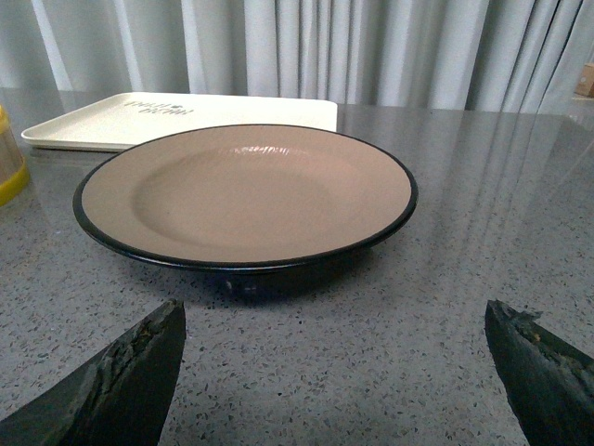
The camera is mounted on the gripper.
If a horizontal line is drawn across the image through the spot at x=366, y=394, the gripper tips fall above it.
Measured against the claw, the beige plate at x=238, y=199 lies left.
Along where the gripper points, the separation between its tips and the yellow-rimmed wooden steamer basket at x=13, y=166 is 23.9 centimeters.
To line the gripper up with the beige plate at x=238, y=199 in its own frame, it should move 5.5 centimeters to the left and 5.7 centimeters down.
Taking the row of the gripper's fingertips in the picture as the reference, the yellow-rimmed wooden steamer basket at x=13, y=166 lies above it.
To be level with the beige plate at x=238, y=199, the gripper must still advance 18.7 centimeters.
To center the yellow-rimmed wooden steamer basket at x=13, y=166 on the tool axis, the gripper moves 26.7 centimeters to the left and 4.9 centimeters down.
